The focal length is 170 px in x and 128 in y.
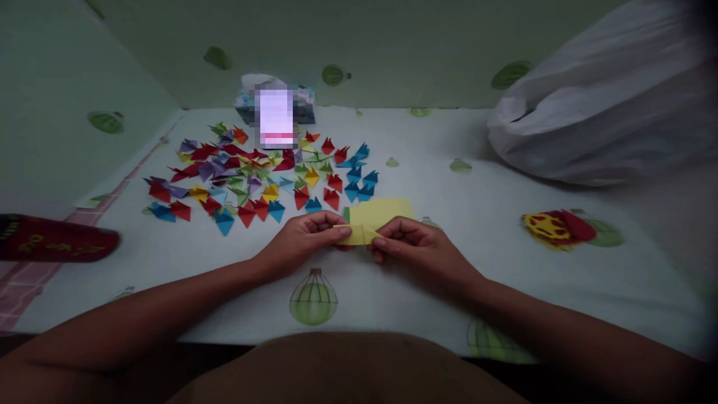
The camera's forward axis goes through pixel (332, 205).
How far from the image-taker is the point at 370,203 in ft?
0.998

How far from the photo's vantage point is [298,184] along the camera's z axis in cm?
32.1

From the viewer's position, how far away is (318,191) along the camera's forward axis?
1.055 feet

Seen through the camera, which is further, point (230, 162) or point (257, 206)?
point (230, 162)

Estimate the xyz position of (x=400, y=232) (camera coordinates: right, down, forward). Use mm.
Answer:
(85, 44, 217)

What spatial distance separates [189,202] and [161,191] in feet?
0.200

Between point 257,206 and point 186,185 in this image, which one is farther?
point 186,185

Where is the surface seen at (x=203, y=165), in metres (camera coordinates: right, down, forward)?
(-0.249, -0.102, 0.338)

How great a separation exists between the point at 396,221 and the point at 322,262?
5.20 inches

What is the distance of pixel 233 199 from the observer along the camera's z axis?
31.9cm

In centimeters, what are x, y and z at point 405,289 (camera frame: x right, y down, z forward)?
(10.2, 15.3, 24.0)

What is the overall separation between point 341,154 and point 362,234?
233 mm

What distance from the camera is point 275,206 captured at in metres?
0.292

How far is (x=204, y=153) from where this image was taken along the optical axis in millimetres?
371

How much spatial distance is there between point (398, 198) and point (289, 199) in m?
0.194

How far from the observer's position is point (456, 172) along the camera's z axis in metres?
0.340

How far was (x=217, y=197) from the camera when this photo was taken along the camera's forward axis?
31.8cm

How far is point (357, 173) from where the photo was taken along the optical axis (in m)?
0.334

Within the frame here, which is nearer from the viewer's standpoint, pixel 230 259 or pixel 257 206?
pixel 230 259

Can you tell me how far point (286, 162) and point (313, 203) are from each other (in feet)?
0.471

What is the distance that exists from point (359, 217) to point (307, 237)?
0.121 metres
